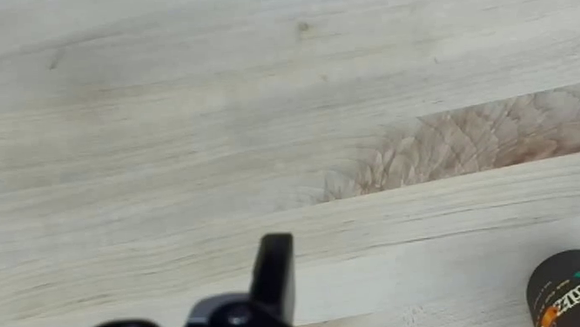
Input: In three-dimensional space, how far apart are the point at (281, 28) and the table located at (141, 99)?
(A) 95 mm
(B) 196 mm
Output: A
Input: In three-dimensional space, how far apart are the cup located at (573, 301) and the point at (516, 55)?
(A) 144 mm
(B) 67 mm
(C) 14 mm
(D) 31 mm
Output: A
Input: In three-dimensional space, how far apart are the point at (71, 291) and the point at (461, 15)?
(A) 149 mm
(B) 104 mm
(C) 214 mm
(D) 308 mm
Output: D
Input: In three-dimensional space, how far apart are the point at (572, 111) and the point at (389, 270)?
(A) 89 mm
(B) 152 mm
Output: B
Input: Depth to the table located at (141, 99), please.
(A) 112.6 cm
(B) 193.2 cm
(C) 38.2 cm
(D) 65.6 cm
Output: C
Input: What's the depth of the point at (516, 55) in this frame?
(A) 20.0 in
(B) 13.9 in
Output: B
